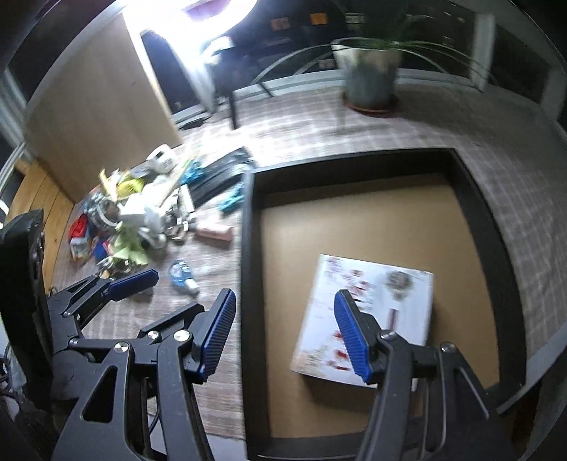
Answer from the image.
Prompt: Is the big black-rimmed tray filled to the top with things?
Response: No, it is mostly empty.

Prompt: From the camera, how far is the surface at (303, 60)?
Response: about 43.0 centimeters

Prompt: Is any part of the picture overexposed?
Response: Yes, the bright light at the top left.

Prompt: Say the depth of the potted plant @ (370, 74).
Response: about 28.4 centimeters

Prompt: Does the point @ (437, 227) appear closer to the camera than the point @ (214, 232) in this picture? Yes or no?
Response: yes

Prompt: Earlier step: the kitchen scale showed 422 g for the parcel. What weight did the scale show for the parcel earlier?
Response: The scale showed 422 g for the parcel.

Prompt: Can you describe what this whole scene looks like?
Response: A large black-rimmed tray with a brown base sits on a table covered by a checked cloth, and a white box with a printed pattern lies inside it. A pile of assorted small items is heaped to the left of the tray, and a plant in a pot stands at the back. Black gripper parts with blue pads reach in from the bottom and left.

